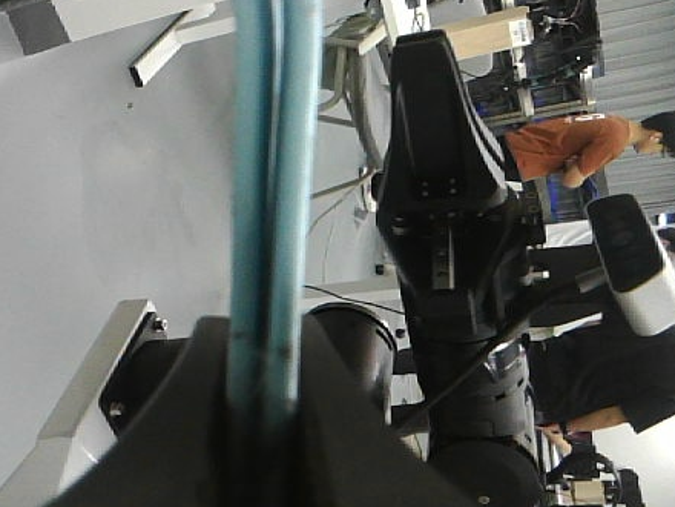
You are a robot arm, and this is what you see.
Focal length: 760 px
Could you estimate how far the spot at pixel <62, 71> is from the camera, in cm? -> roughly 168.7 centimeters
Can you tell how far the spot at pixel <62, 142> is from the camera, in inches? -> roughly 65.4 inches
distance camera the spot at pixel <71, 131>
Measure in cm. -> roughly 170.0 centimeters
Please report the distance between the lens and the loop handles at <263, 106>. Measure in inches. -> roughly 3.4 inches
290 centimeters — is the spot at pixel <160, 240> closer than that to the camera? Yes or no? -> yes
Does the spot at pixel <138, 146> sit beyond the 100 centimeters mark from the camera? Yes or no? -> yes
